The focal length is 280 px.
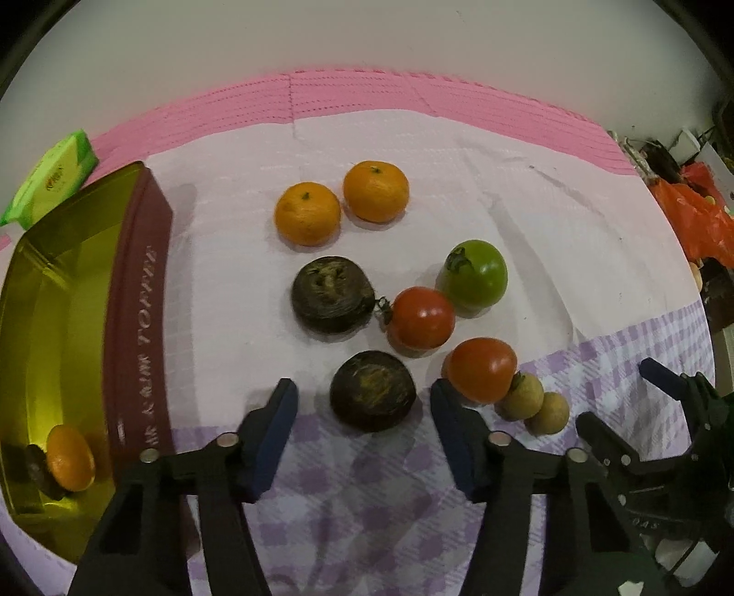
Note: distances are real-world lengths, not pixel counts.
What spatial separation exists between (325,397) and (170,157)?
0.836 ft

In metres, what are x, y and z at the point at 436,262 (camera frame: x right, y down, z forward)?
(0.043, -0.031, 0.167)

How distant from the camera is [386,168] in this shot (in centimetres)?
15.4

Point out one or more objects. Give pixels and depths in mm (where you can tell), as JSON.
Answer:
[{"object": "dark fruit", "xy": [36, 464]}, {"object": "gold rectangular tin", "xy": [137, 321], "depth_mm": 106}]

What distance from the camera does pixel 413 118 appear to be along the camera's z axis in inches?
8.76

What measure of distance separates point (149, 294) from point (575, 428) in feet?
0.870

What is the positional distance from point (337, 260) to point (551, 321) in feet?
0.462

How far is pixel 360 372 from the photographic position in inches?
4.64

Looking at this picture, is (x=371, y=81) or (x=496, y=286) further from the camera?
(x=371, y=81)

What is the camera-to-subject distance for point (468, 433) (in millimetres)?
80

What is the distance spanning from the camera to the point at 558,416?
4.61 inches

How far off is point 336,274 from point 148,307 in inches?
4.09

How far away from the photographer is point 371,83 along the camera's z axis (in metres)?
0.262

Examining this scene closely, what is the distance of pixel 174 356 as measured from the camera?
0.420ft

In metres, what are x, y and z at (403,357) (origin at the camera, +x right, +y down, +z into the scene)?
(0.019, 0.023, 0.143)

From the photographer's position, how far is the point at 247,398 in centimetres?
12.6

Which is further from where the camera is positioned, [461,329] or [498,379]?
[461,329]

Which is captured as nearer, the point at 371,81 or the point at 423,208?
the point at 423,208
